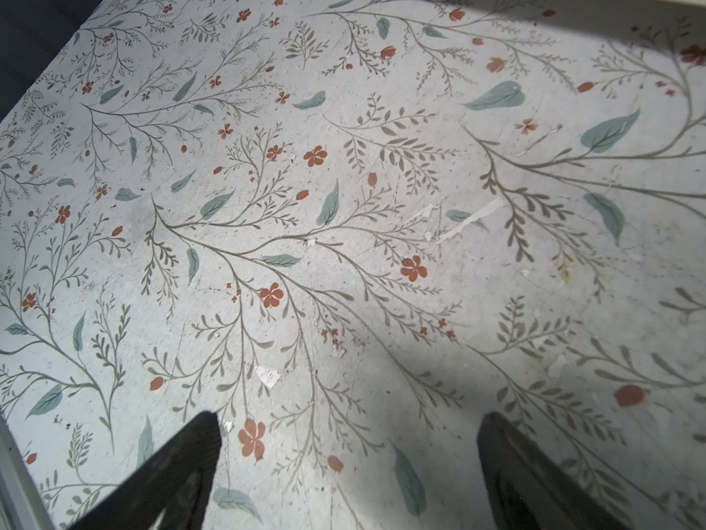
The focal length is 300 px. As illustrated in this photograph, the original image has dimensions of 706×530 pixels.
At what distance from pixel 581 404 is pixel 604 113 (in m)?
0.14

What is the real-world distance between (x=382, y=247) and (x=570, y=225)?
0.312 feet

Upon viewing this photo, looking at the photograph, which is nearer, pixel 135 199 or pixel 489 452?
pixel 489 452

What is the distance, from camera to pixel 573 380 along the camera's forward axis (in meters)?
0.13

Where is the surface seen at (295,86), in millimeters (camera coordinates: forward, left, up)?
(237, 47, 135)

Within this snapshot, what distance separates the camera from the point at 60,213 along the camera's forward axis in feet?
0.90

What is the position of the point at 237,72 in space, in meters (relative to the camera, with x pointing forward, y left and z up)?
(0.264, 0.105, 0.163)

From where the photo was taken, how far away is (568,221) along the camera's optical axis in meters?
0.15

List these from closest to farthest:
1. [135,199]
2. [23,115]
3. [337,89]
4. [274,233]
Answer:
1. [274,233]
2. [337,89]
3. [135,199]
4. [23,115]

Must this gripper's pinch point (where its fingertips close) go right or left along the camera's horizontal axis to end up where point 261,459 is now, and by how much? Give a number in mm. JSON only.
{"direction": "left", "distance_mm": 46}

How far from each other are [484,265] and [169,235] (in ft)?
0.73

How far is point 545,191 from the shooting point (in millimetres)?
158

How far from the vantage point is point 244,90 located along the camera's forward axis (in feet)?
0.83

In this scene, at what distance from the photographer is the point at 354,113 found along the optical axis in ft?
0.69

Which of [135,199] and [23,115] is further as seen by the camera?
[23,115]

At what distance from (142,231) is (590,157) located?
30.5 centimetres

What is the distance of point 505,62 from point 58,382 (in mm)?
370

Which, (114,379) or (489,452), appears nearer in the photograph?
(489,452)

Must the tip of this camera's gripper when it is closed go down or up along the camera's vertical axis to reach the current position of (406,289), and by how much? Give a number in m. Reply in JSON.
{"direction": "up", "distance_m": 0.036}

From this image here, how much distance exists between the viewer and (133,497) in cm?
6.3

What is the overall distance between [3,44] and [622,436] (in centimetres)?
74.1

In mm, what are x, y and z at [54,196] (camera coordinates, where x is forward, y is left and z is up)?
(287, 294, 63)

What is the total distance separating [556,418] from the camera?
0.13m

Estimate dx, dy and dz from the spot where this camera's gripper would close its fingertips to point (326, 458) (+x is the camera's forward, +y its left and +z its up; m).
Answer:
(0.054, 0.011, -0.041)

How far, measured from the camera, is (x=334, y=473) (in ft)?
0.48

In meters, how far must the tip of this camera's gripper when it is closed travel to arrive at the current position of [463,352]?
0.08

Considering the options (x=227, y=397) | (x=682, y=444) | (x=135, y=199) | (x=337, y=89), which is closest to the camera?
(x=682, y=444)
